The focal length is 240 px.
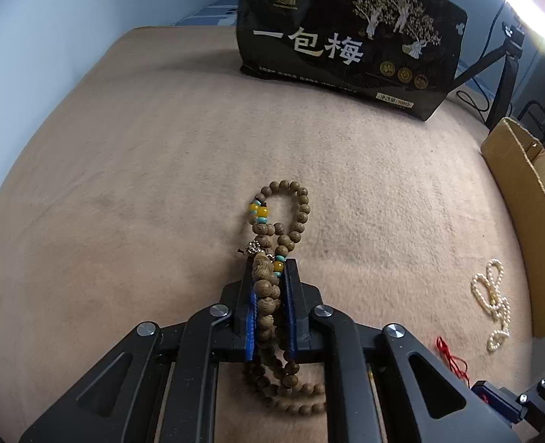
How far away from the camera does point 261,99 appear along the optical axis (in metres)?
0.197

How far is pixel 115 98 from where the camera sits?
0.621 feet

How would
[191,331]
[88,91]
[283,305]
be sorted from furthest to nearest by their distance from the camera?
[88,91] > [283,305] > [191,331]

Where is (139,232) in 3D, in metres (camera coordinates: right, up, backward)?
(-0.081, -0.008, -0.128)

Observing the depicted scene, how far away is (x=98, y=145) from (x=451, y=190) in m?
0.317

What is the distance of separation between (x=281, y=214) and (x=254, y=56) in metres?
0.179

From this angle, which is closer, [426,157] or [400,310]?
[400,310]

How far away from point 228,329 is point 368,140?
180 millimetres

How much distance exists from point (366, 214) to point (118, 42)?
1.501ft

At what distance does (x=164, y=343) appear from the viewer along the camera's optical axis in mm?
63

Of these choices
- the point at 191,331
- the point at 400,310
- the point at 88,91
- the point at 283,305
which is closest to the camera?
the point at 191,331

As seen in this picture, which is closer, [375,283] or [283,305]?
[283,305]

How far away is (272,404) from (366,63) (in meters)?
0.278

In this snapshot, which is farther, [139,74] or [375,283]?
[139,74]

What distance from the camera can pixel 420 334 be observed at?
112 millimetres

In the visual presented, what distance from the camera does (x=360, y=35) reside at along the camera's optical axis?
0.162 meters

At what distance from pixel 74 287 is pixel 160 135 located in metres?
0.132

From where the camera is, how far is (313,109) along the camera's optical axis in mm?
196

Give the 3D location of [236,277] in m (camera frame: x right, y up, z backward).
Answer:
(-0.019, -0.030, -0.122)

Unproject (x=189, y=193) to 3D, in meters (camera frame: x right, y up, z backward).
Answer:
(-0.053, 0.018, -0.144)

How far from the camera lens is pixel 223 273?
12.3cm

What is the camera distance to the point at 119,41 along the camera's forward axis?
0.250 metres

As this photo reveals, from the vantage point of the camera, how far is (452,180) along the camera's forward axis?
173 millimetres
